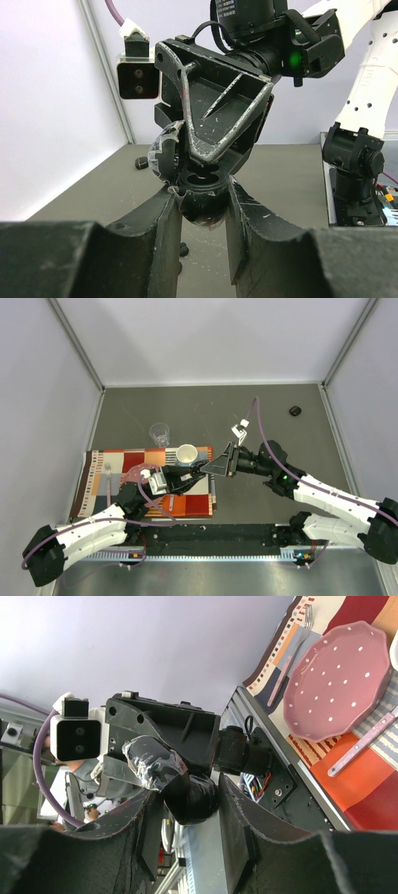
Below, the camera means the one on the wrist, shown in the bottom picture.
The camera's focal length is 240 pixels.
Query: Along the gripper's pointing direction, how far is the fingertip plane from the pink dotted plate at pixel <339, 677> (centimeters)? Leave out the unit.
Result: 26
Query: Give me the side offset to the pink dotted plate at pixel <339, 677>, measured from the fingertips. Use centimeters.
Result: 23 to the right
